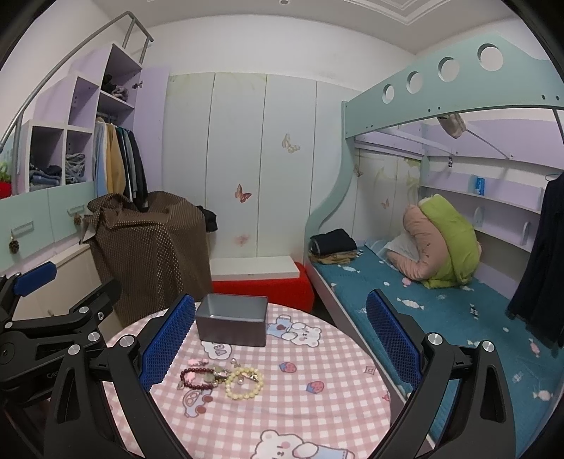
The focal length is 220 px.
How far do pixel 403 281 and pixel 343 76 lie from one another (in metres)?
1.705

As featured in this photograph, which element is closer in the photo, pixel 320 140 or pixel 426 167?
pixel 320 140

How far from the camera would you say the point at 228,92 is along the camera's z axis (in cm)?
137.8

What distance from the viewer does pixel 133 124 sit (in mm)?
1221

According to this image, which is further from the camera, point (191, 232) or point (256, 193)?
point (256, 193)

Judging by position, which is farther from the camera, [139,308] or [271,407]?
[139,308]

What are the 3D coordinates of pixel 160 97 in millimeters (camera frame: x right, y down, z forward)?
(-886, -1046, 1236)

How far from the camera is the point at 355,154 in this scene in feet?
5.356

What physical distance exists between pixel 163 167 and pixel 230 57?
1.044 metres

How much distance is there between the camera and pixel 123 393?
0.134ft

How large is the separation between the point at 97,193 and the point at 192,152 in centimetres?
78.8

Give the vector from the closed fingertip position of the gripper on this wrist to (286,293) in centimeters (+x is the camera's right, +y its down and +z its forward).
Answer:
(5.8, 36.4, 134.3)

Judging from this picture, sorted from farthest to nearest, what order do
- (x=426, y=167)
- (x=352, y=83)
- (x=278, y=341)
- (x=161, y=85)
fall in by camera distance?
(x=426, y=167)
(x=352, y=83)
(x=161, y=85)
(x=278, y=341)

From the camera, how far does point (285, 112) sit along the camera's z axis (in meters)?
1.482

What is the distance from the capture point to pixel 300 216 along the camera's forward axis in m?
1.724

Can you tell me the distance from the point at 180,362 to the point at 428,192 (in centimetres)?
221.3

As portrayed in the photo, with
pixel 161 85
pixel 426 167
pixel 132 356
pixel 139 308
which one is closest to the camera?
pixel 132 356

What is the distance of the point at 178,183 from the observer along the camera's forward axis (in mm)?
1509

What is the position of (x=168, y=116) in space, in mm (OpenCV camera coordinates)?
(-836, -914, 1348)

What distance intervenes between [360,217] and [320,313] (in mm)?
864

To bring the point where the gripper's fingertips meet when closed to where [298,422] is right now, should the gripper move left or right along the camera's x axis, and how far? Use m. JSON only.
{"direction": "right", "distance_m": 0.031}

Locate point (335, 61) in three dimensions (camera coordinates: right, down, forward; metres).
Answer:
(0.503, -1.502, 1.403)

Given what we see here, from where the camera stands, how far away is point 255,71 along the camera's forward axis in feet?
4.462

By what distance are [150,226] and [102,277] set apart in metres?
0.440

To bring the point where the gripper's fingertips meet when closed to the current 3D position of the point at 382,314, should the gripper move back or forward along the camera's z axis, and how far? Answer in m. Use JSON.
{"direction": "back", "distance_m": 0.038}

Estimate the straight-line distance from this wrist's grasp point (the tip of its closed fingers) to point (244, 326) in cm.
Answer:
30.7

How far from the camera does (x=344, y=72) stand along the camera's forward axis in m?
1.441
